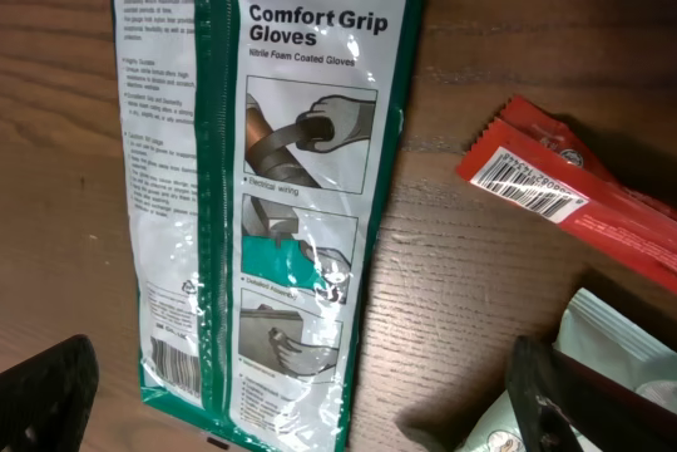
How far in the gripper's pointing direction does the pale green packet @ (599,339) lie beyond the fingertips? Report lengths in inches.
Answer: 1.8 in
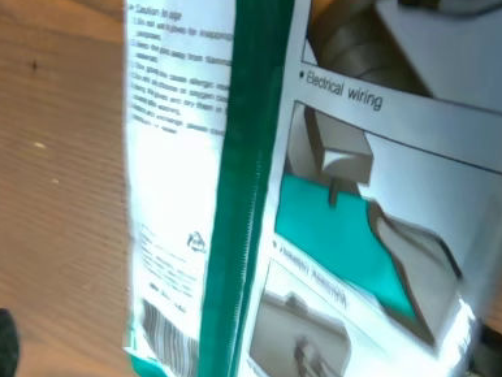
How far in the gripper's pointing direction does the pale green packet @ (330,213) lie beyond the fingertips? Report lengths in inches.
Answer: 1.7 in
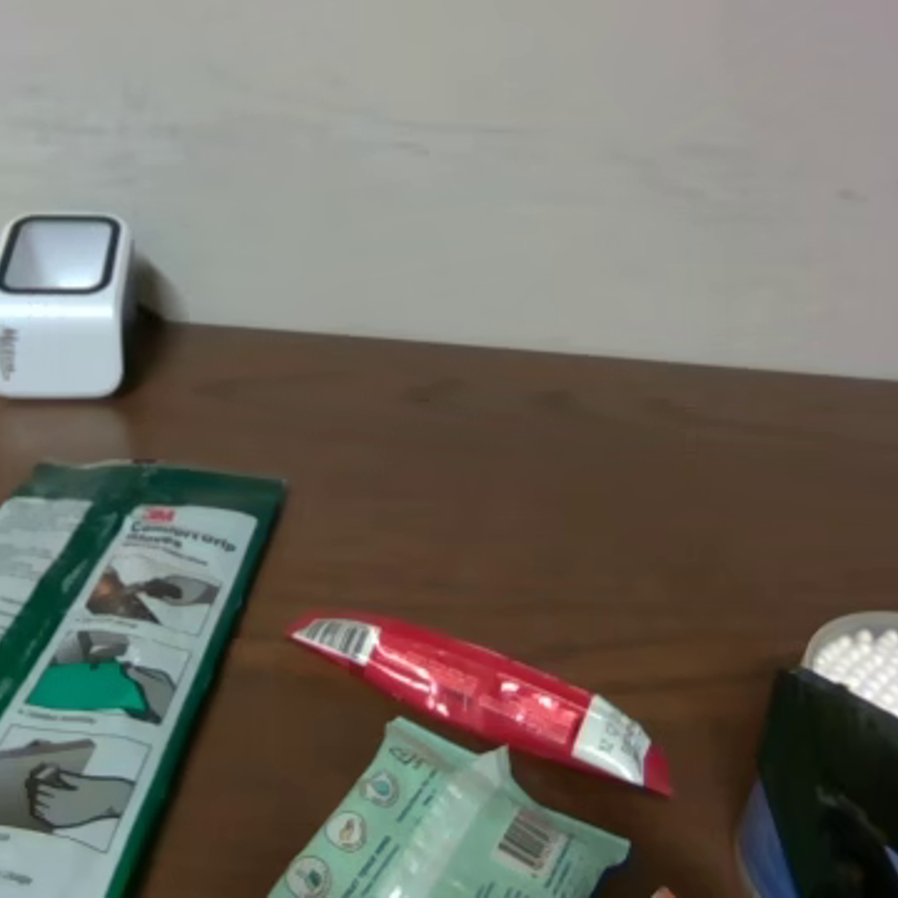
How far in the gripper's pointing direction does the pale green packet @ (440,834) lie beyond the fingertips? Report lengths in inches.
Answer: 3.8 in
